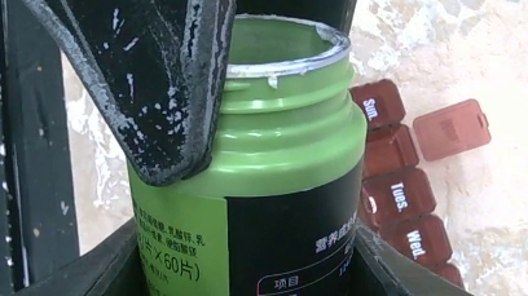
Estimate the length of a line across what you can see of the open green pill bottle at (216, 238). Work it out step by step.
Physical size ≈ 4.5 cm
Edge pixels: (139, 230), (352, 252)
Size in pixels = √((352 − 139)² + (252 − 230)²) = 214 px
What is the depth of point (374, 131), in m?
0.30
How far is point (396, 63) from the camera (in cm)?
33.5
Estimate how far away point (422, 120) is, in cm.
30.2
